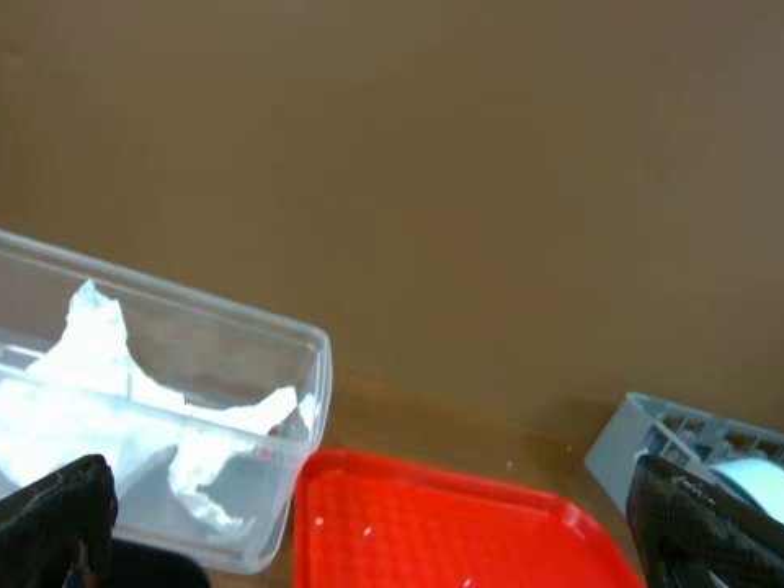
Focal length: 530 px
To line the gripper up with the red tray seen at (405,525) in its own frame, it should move 24 mm to the right and 285 mm down.
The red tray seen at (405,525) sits 369 mm from the gripper's fingertips.
